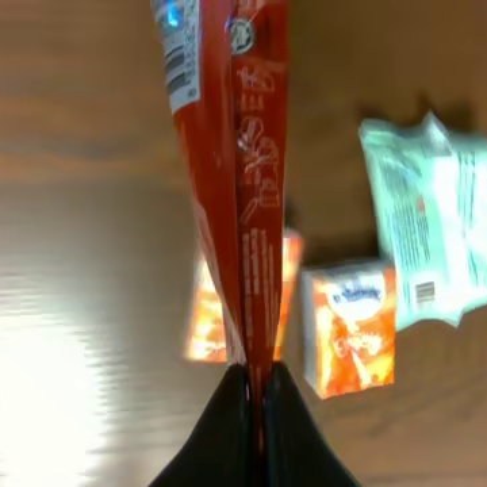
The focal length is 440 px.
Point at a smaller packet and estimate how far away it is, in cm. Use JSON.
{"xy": [206, 336], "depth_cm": 23.9}
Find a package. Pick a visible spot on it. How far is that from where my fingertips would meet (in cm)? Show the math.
Where the fingertips would meet: at (253, 403), depth ≈ 9.5 cm
Package: at (430, 164), depth ≈ 23.9 cm
Ahead = object depth - fingertip depth = 23.9 - 9.5 = 14.4 cm
Right of the fingertips ≈ 9.7 cm
Down from the fingertips ≈ -7.7 cm
Total distance = sqrt(ahead^2 + right^2 + down^2) = sqrt(14.4^2 + 9.7^2 + (-7.7)^2) = 19.0 cm
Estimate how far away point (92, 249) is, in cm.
23.7
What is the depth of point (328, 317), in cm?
24.2
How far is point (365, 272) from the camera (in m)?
0.248
